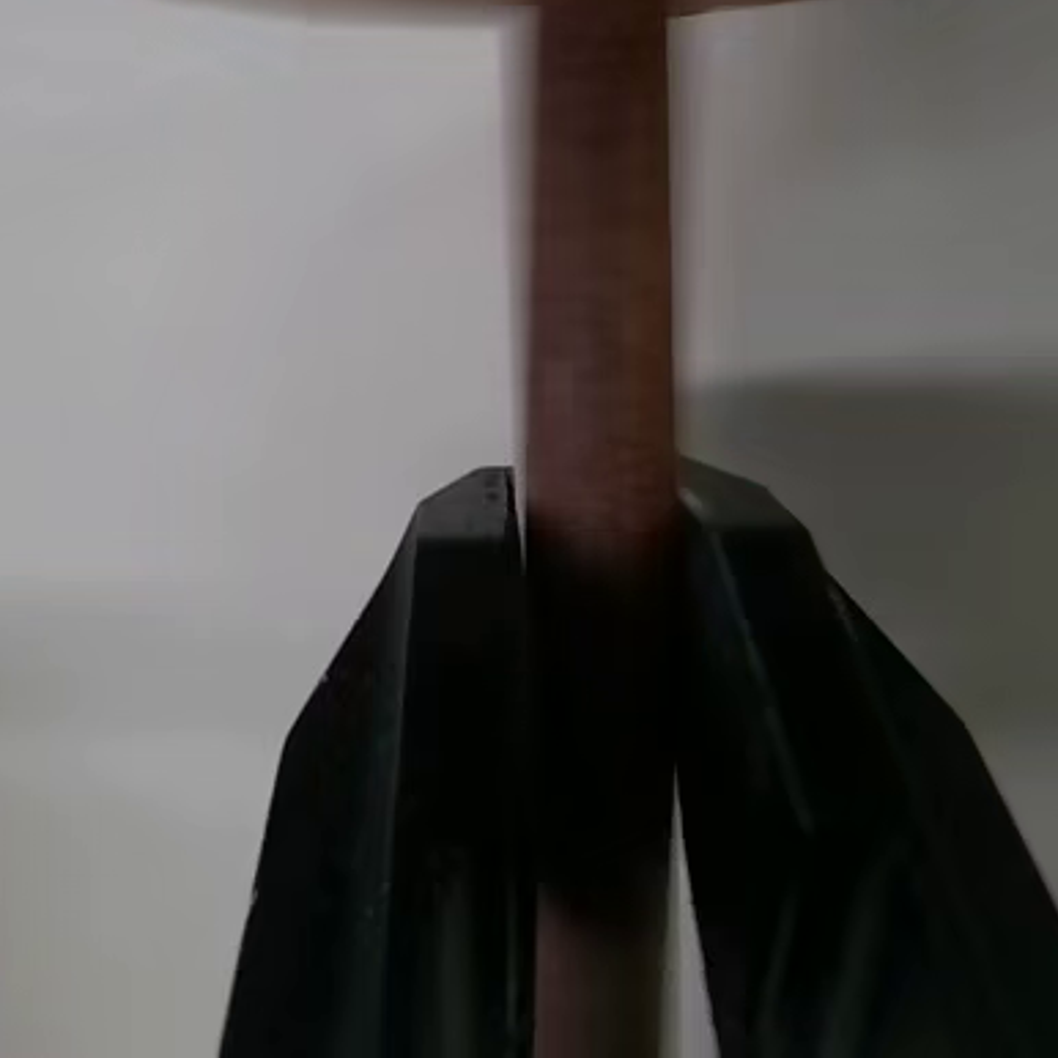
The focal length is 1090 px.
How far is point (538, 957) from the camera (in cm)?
7.6
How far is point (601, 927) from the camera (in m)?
0.08
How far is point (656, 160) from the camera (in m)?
0.08
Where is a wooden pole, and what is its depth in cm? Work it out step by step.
Position in the image: (601, 456)
Endpoints: (527, 457), (672, 457)
Apparent size = 672 − 527 = 145 px
Actual size ≈ 1.0 cm
Distance from the camera = focal length × actual size / apparent size = 1090 × 1.0 / 145 = 7.5 cm
